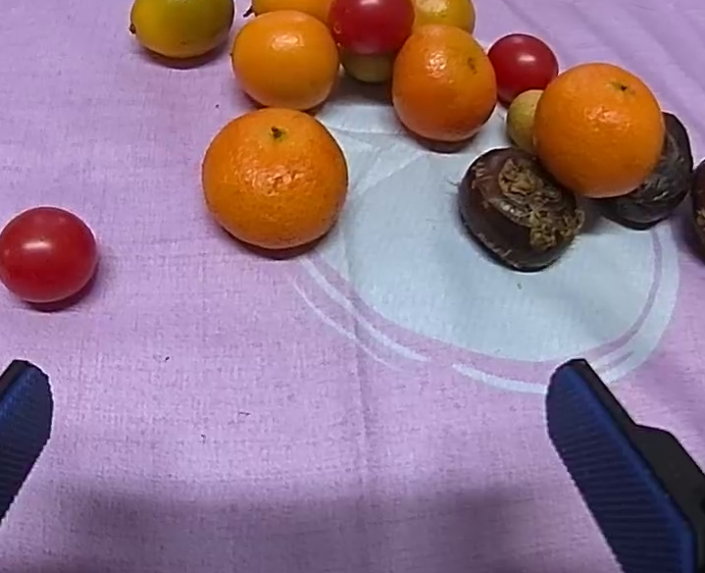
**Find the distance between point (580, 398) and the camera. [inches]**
4.0 in.

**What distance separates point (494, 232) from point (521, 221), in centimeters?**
0.9 cm.

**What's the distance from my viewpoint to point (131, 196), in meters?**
0.189 m.

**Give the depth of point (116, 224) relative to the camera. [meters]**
0.183 m.

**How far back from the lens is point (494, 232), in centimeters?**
18.8 cm.

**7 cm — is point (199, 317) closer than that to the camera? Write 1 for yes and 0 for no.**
0

